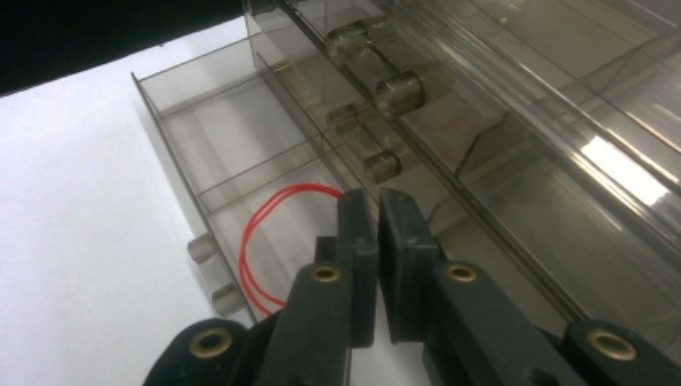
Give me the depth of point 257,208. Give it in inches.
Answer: 6.8
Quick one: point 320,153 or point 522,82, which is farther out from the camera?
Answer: point 320,153
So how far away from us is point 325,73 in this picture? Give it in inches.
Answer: 5.7
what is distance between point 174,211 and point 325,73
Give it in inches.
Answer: 3.9
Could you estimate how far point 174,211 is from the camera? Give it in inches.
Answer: 6.8
